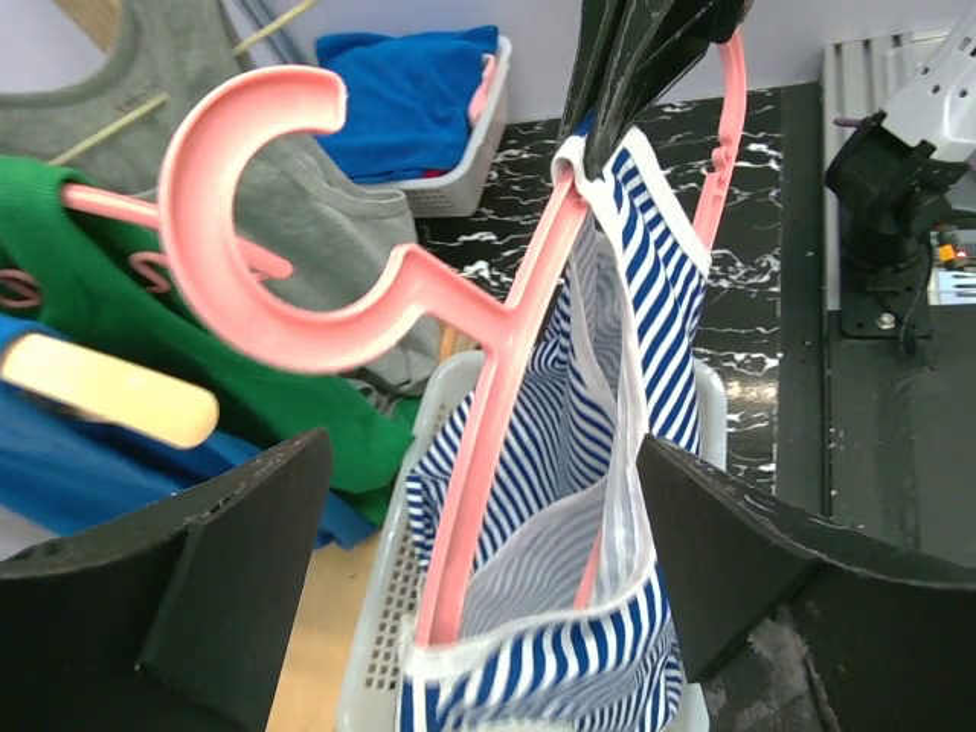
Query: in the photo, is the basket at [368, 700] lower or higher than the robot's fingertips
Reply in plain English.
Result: In the photo, the basket at [368, 700] appears lower than the robot's fingertips.
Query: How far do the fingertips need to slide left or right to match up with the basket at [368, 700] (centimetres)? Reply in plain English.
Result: Centering the tool tip on the basket at [368, 700] calls for a sideways translation of 9.4 cm to the left.
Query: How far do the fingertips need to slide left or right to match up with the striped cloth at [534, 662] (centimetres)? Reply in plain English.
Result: Centering the tool tip on the striped cloth at [534, 662] calls for a sideways translation of 1.7 cm to the right.
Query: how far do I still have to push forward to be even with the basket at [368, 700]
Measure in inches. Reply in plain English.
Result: Only counting the approach direction, the basket at [368, 700] is forward of the fingertip plane by 0.8 in.
